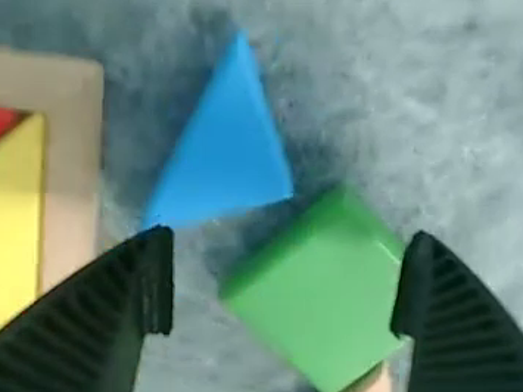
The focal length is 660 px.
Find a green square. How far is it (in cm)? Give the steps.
Location: (314, 295)
Edge pixels: (274, 349), (394, 236)
Span in pixels = sqrt((394 - 274)^2 + (349 - 236)^2) = 165 px
True span: about 3.6 cm
Depth = focal length * true span / span in pixels = 660 * 3.6 / 165 = 14.4 cm
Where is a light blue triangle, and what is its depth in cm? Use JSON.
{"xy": [226, 167], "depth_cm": 12.8}
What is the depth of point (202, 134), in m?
0.126
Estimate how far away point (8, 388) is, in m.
0.084
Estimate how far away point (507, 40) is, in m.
0.126
